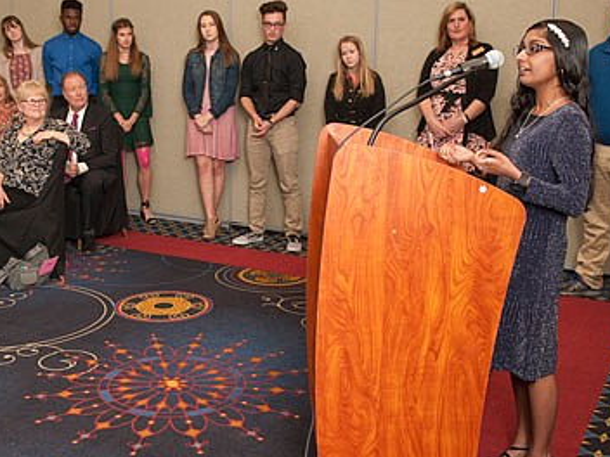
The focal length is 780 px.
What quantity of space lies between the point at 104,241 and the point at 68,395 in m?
3.12

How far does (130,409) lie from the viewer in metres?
3.29

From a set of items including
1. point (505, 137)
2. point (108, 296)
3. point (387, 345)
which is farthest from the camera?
point (108, 296)

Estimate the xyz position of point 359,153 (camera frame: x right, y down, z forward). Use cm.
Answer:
(14, -20, 212)

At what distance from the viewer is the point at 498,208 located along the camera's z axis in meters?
2.21

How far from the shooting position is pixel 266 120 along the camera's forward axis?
20.7 ft

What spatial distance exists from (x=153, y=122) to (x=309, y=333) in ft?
16.1

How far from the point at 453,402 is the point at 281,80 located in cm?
433

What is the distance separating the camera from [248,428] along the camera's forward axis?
3.17m

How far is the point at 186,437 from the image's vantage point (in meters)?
3.07

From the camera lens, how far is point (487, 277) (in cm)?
224

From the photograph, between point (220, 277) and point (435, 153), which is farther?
point (220, 277)

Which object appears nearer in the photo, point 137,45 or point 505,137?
point 505,137

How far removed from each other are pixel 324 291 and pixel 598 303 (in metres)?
3.35

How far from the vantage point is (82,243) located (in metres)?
6.03

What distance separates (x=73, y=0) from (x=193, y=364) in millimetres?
4439

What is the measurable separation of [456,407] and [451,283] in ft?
1.23

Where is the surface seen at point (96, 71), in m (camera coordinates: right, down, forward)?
(-1.93, -1.45, 7.06)

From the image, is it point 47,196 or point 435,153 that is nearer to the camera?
point 435,153

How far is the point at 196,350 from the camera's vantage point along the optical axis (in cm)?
397

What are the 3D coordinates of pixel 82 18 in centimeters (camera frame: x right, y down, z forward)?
(-215, -204, 738)

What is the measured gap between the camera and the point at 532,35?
2584mm

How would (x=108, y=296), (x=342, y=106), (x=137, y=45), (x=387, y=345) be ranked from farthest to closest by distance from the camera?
1. (x=137, y=45)
2. (x=342, y=106)
3. (x=108, y=296)
4. (x=387, y=345)
